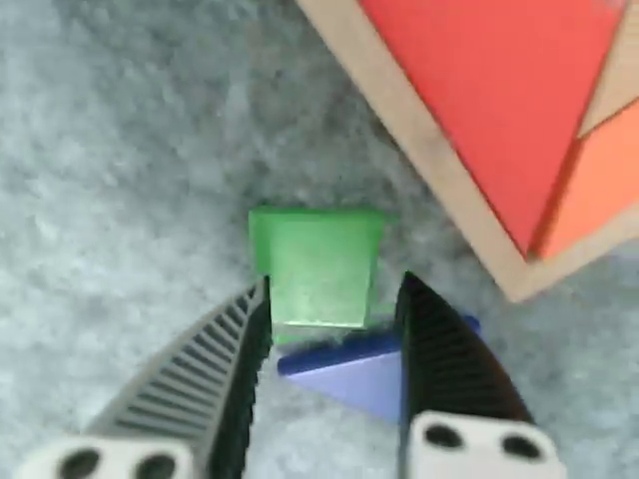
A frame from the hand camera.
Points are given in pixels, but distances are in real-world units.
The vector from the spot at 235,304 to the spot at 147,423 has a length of 36 millimeters.
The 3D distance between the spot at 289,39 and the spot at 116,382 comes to 128 millimeters.
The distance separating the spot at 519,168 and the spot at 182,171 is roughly 82 millimeters.
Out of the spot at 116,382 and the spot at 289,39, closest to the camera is the spot at 289,39.
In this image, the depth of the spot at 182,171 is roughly 114 millimeters.
